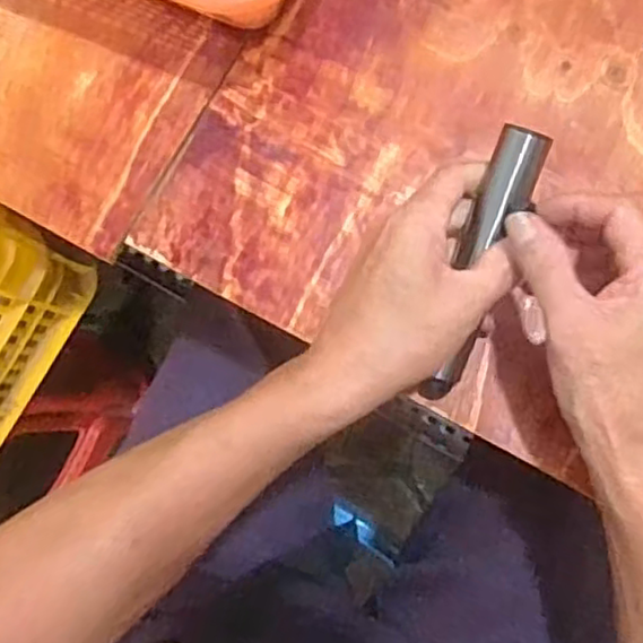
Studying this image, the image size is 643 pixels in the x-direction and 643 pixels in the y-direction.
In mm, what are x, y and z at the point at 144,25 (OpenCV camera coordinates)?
(-116, -197, 481)

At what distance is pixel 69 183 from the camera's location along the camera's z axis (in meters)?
0.475

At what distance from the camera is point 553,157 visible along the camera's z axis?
45.1 cm

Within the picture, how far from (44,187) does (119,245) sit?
6.2 cm

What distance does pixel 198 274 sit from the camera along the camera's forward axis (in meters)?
0.462

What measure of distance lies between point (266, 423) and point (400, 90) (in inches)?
8.97

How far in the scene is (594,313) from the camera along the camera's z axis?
340mm

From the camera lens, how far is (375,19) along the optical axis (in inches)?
18.68

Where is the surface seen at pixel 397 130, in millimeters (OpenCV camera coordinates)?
(48, -122, 462)

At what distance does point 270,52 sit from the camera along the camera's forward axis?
1.559ft

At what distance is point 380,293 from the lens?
36.8cm

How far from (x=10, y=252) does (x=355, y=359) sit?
0.321 m

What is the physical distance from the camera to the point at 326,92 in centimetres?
46.9

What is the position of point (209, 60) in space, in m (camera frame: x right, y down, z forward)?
(-0.072, -0.172, 0.477)

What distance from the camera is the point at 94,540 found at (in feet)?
1.187
